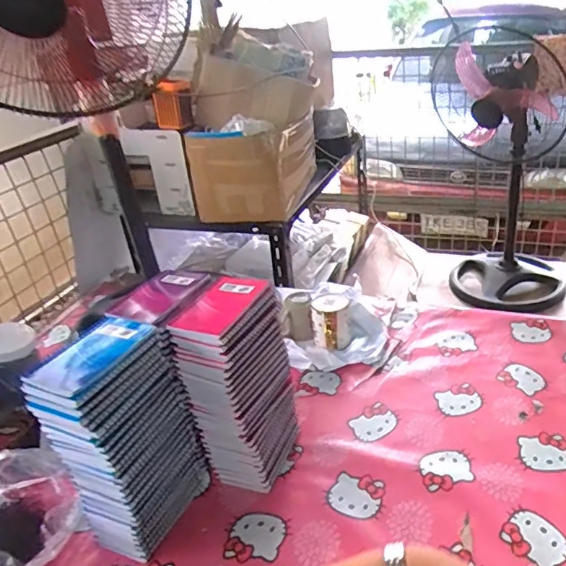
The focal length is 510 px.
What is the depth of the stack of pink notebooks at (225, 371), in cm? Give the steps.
Edge pixels: (218, 278), (261, 493)
Real size ≈ 32.5 cm
Apparent size = √((261 - 218)² + (493 - 278)²) = 219 px
Depth = focal length × real size / apparent size = 510 × 32.5 / 219 = 75.7 cm
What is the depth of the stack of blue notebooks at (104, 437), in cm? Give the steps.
Edge pixels: (75, 341), (172, 527)
Real size ≈ 27.7 cm
Apparent size = √((172 - 75)² + (527 - 341)²) = 210 px
Depth = focal length × real size / apparent size = 510 × 27.7 / 210 = 67.3 cm
